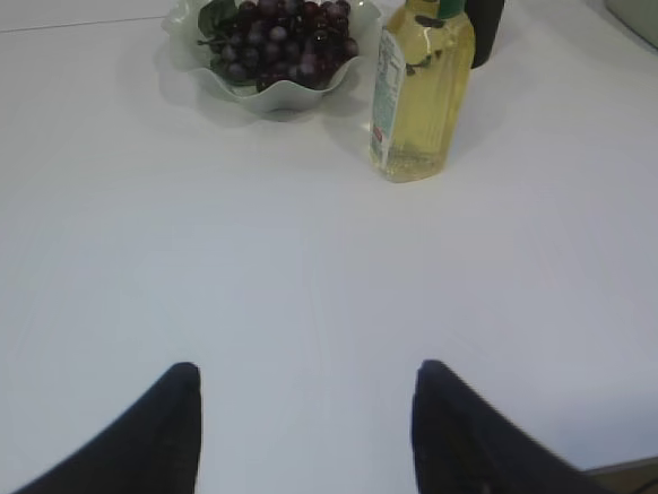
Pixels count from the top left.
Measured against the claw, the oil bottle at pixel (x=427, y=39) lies right.
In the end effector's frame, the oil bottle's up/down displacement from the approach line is 72 millimetres up.
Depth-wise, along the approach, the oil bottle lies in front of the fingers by 322 millimetres.
